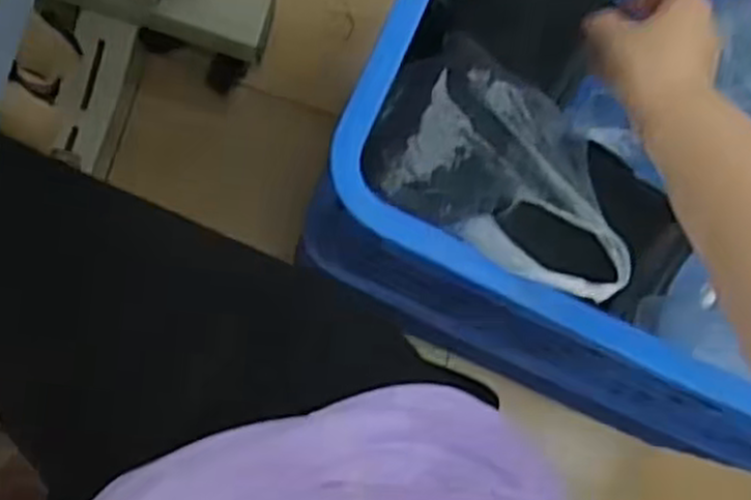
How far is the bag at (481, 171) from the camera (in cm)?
52.2
